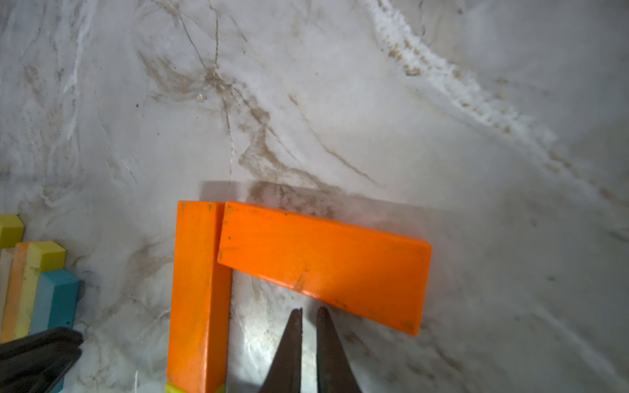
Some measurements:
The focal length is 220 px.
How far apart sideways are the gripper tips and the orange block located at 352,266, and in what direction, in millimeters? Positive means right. +15
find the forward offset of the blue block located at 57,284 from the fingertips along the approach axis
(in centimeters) 6
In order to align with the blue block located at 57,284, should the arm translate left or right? left
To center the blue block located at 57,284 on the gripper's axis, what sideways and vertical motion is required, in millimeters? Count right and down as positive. -197, +46
